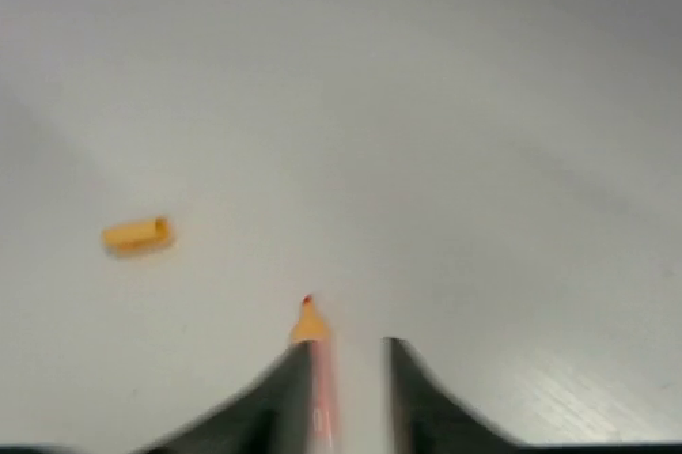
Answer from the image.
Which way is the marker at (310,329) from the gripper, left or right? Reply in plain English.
The marker at (310,329) is positioned to the gripper's left.
